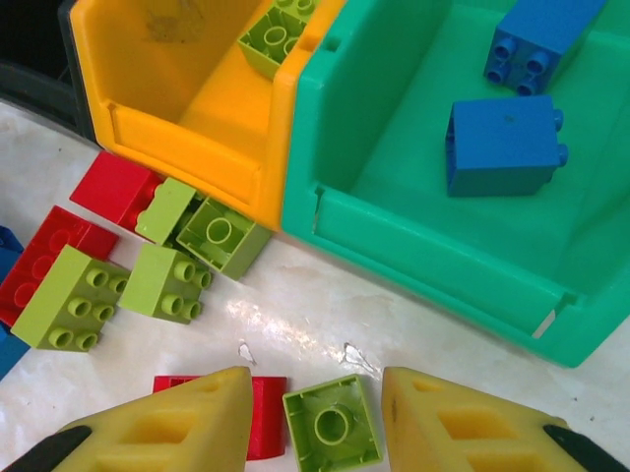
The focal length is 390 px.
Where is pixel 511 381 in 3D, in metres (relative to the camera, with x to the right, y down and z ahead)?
(0.081, 0.058, 0.157)

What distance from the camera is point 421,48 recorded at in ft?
0.657

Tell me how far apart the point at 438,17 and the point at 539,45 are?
60 millimetres

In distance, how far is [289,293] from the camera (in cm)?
19.1

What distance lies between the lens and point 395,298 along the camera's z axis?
0.179 m

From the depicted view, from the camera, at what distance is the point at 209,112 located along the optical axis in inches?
9.24

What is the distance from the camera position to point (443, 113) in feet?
0.653

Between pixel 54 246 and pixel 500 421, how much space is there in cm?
22.4

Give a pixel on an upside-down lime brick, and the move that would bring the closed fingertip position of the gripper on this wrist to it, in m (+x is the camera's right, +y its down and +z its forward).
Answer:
(332,423), offset (0.006, 0.037, 0.059)

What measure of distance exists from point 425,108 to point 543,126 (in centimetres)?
6.4

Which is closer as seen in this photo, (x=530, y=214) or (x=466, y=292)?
(x=466, y=292)

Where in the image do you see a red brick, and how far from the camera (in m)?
(261,418), 0.157 m

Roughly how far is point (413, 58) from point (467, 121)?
0.186 feet

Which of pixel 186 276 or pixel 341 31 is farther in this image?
pixel 186 276

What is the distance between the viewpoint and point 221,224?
7.47 inches

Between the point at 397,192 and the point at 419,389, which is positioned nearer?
the point at 419,389

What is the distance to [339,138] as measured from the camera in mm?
155

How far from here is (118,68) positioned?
192mm

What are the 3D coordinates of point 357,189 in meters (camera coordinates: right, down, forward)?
(0.021, -0.026, 0.195)
